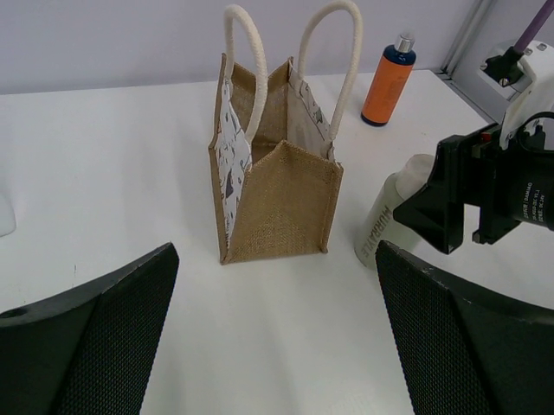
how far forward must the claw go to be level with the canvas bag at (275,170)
about 190 millimetres
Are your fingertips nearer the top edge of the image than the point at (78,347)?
yes
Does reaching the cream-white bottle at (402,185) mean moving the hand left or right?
right
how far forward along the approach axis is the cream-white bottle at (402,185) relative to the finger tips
about 151 millimetres
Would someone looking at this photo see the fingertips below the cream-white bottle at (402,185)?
yes
